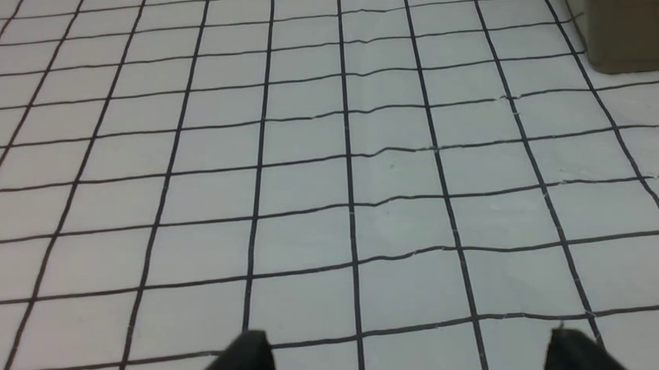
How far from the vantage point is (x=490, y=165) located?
0.353 m

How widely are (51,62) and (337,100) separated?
19.9 cm

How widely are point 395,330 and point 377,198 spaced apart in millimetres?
82

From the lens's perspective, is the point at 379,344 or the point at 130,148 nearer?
the point at 379,344

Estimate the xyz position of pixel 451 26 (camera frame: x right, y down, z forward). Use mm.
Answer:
(82, -106, 463)

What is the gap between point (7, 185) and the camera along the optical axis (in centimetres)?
38.4

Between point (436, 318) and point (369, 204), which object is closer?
point (436, 318)

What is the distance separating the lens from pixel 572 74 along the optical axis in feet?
1.332

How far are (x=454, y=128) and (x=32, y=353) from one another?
0.231 meters

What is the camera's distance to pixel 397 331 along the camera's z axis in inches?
11.10

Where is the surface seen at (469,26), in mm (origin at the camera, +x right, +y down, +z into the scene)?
(94, -106, 460)

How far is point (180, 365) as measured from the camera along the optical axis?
0.930 ft

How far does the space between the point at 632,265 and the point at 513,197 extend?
0.065 metres

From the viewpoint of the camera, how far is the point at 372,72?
0.431 m

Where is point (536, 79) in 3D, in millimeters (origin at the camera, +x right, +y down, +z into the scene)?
(123, -63, 406)

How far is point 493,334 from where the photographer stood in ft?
0.900

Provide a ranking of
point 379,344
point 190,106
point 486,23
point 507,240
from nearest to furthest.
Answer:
point 379,344 → point 507,240 → point 190,106 → point 486,23

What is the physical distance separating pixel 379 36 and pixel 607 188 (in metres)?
0.196

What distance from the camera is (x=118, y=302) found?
0.313 m

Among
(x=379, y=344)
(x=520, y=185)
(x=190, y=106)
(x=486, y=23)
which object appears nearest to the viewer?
(x=379, y=344)

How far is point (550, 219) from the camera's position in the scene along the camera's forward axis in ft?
1.048

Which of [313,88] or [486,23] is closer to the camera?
[313,88]

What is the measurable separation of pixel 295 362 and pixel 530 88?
0.220 meters
